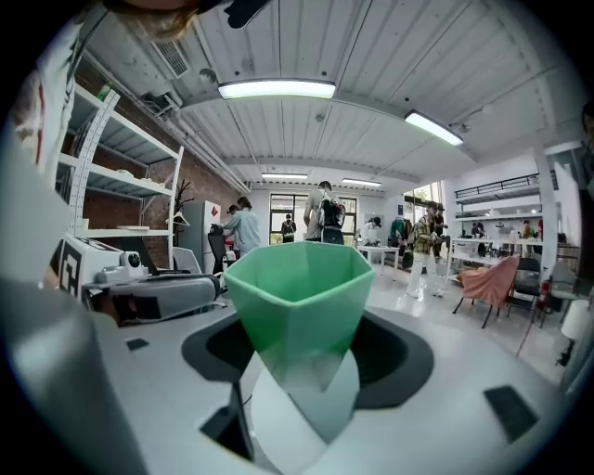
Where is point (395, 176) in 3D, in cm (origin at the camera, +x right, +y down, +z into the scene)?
(272.2, -173.5, 346.0)

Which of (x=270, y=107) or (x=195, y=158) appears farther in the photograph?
(x=195, y=158)

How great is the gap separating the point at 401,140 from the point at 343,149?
1.23m

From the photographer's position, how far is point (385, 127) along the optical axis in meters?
1.86

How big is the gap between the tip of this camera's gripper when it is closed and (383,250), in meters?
3.28

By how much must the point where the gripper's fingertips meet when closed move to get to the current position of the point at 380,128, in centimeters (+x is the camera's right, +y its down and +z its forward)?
(136.9, -194.6, 180.3)

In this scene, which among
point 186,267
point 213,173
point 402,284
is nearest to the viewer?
point 186,267

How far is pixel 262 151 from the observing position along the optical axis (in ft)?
9.57

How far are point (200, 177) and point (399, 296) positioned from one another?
4601 mm

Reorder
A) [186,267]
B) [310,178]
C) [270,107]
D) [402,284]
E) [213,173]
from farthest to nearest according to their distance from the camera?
[310,178] → [213,173] → [402,284] → [270,107] → [186,267]

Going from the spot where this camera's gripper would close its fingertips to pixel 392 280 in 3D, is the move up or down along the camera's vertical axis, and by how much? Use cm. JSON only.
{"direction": "down", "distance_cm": 99.5}

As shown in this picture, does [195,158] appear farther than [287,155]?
No

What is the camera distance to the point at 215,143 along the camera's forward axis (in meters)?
2.42

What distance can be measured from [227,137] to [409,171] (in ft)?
15.29

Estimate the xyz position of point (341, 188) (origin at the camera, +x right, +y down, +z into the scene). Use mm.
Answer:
(1434, -1759, 4942)

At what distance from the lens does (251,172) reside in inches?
154.63

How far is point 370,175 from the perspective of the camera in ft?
11.74

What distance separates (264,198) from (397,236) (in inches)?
214.20

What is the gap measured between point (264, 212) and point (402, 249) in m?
5.38

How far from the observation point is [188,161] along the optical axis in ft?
6.75

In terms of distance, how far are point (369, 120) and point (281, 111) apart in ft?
4.69

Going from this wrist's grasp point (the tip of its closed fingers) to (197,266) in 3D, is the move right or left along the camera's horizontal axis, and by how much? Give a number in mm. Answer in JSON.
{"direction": "left", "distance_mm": 1095}

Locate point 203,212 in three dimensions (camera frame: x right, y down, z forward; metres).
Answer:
(-1.577, -0.372, 1.953)

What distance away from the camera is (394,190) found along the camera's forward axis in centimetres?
449.6

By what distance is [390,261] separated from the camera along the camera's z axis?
4.48 meters

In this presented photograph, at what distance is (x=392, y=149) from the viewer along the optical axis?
8.048 ft
